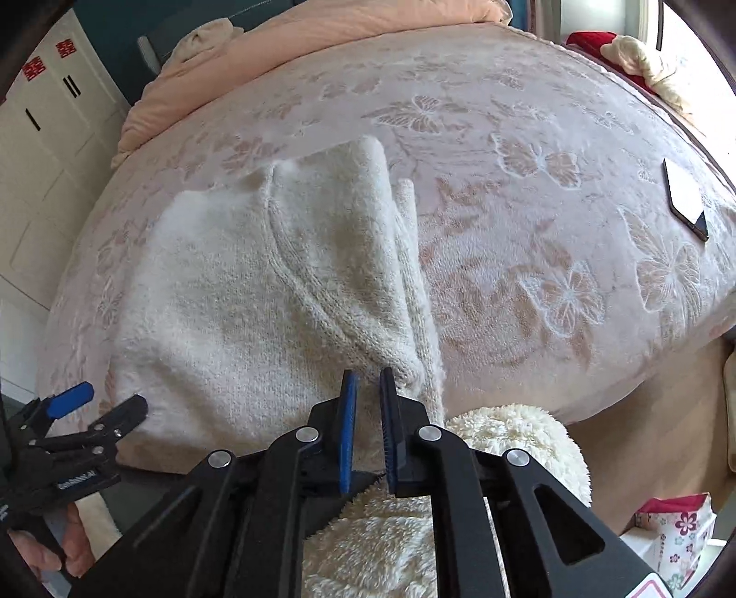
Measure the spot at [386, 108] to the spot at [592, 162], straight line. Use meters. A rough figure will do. The distance is about 0.30 m.
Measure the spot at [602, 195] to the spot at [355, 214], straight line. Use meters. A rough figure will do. The distance is about 0.28 m.
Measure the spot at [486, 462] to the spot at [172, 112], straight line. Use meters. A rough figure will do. The distance is about 1.19 m.
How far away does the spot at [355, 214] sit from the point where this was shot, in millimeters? It's 169 mm away.
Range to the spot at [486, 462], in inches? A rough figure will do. I'd say 3 in.
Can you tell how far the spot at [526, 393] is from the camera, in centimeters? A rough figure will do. Approximately 17 cm.
